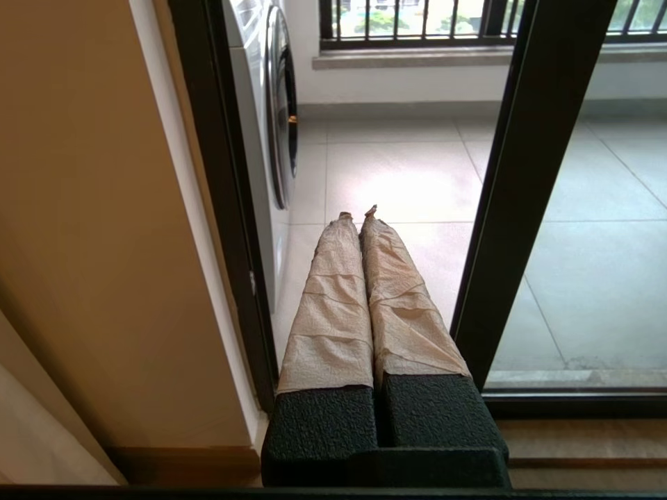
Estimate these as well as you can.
Input: I'd like the distance from the camera to the jamb seen at [220, 173]. (in cm) No need to be exact.
Output: Approximately 61 cm
Input: Given the stile seen at [512, 173] and the spot at [99, 146], return the one farther from the camera.
Output: The stile seen at [512, 173]
Input: Work out how far the jamb seen at [220, 173] is from the stile seen at [512, 173]. (in cm) No need to be exact.
Output: Approximately 39 cm
Input: Is the spot at [12, 20] more in the foreground than the spot at [501, 164]? Yes or no?
Output: Yes
